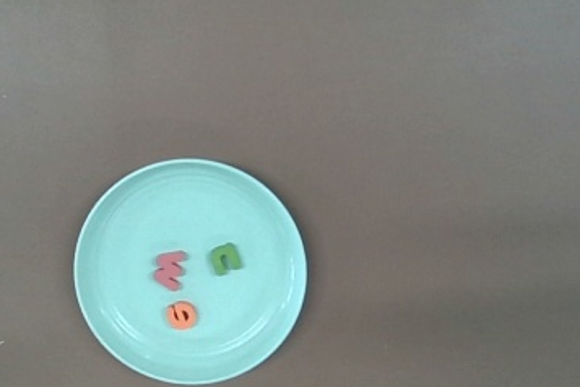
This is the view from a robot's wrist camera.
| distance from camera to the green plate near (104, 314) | 55.6 cm |
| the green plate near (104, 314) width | 20.0 cm |
